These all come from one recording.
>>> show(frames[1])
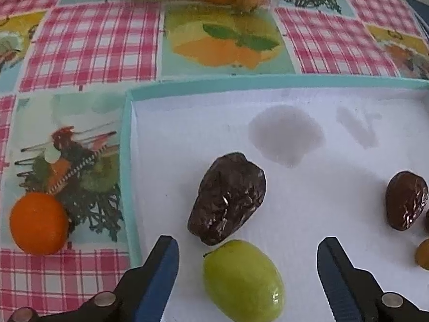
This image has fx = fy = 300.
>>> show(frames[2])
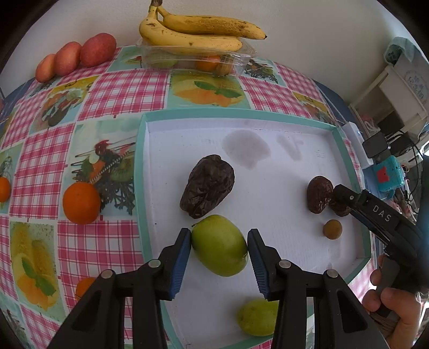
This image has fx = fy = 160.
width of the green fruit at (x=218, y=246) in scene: 1.4 in.
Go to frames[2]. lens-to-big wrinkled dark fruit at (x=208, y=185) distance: 4.9 in.
